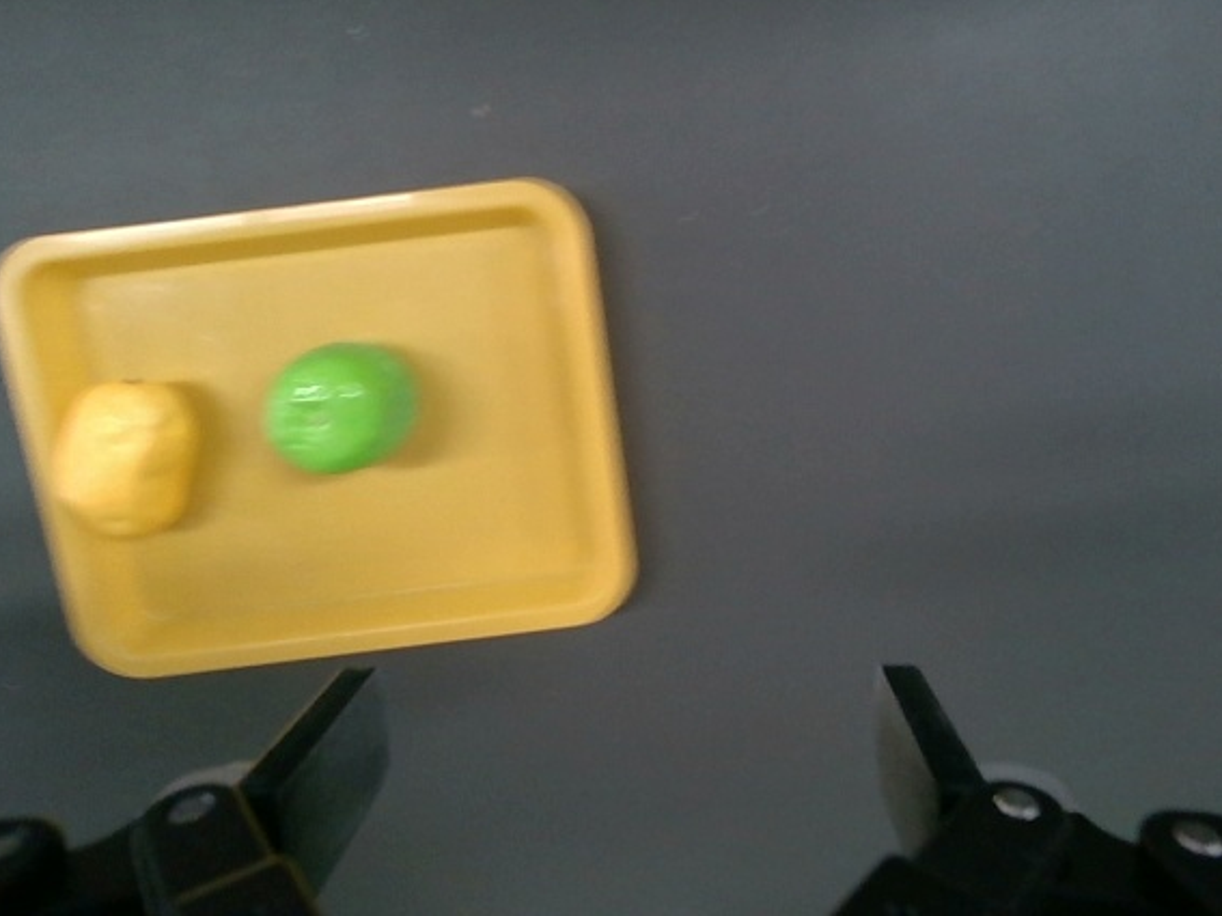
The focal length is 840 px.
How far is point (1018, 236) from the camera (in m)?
0.506
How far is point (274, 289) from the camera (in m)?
0.493
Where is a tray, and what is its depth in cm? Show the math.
Position in the image: (488, 529)
Opposite edges: (28, 464), (610, 394)
Span in the image = √((610 − 28)² + (464 − 394)²) = 586 px
Physical span ≈ 33.8 cm
Distance from the camera = focal length × physical span ÷ span in the image = 840 × 33.8 ÷ 586 = 48.5 cm
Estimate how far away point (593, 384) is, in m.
0.484
